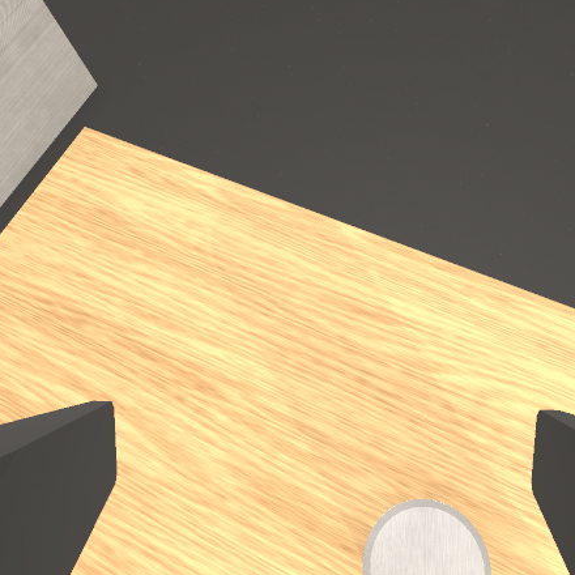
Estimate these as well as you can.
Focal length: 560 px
(1) Tell the distance of the fingers tips to the can. No need to be exact. Answer in a sentence.
Solution: The straight-line distance between the gripper tips and the can is 218 mm.
(2) remaining fingertip advance to the spot at pixel <28, 401>? No need to be exact. Answer in a sentence.
Solution: Moving straight along its axis, the tool tip reaches the level of the spot at pixel <28, 401> after 343 mm.
(3) To aim at the spot at pixel <131, 569>, must I shift up or down in what my camera sees? Answer in a sentence.
Solution: In the camera picture, the vertical way to aim at the spot at pixel <131, 569> is down.
